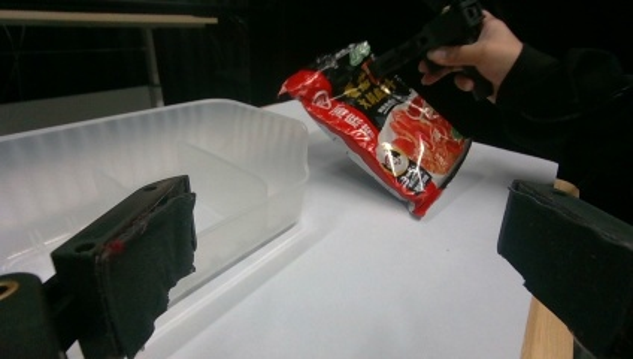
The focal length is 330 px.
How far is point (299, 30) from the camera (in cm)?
142.1
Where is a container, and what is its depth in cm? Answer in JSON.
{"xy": [75, 166], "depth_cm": 26.2}
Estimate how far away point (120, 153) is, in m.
0.287
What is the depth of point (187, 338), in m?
0.200
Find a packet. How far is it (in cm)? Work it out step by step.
Position in the image: (405, 145)
Endpoints: (315, 61), (448, 181)
Apparent size = √((448 - 315)² + (181 - 61)²) = 179 px
Actual size ≈ 21.5 cm
Depth = focal length × actual size / apparent size = 330 × 21.5 / 179 = 39.6 cm
